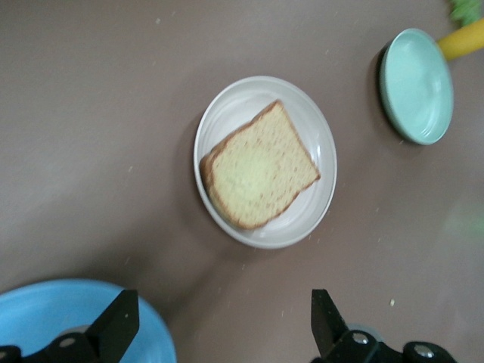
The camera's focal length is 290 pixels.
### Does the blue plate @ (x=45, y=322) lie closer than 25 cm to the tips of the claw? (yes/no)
Yes

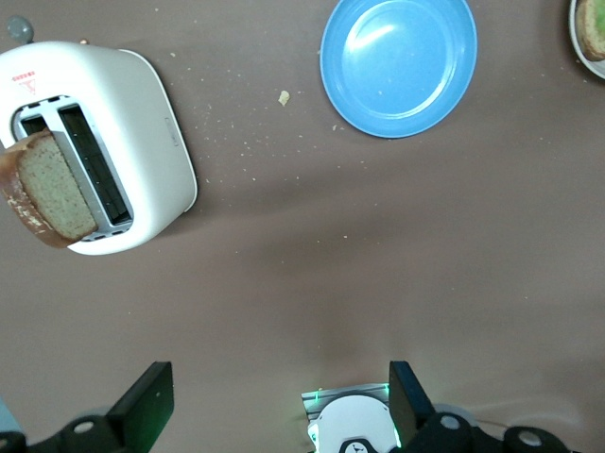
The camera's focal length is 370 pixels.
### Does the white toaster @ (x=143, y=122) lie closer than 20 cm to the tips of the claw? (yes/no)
No

